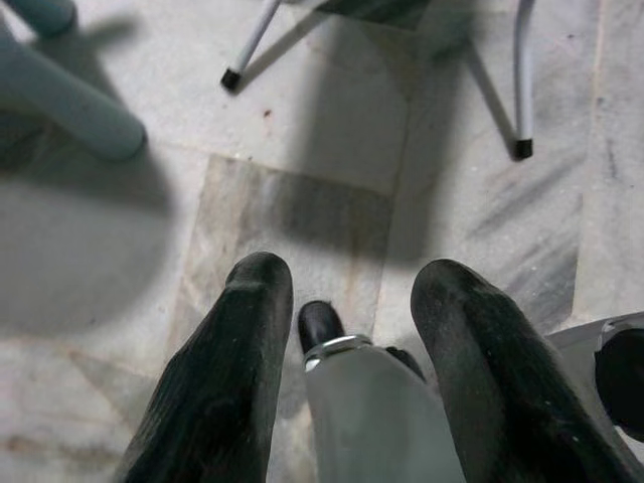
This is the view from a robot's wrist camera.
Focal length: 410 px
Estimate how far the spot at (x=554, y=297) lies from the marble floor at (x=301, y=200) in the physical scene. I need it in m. 0.447
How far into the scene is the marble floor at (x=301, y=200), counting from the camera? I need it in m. 0.668
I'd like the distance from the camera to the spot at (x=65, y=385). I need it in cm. 63.9
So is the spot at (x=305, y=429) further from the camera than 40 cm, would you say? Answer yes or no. Yes
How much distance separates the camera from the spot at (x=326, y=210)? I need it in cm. 66.8
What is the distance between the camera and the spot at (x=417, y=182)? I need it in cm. 67.6
